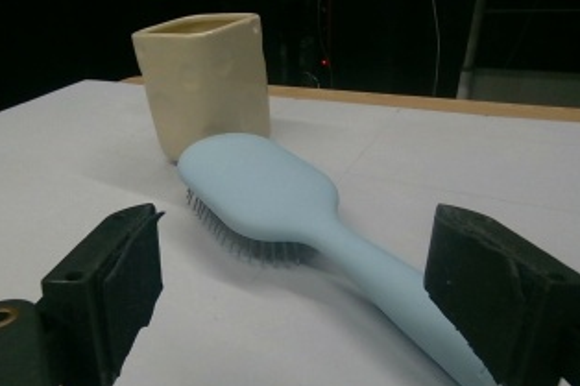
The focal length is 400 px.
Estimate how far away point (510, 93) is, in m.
1.453
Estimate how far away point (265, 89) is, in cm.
33.3
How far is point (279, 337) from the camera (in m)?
0.186
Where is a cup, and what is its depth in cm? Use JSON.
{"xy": [200, 60], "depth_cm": 27.5}
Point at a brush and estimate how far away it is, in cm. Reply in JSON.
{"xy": [268, 196], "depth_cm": 21.5}
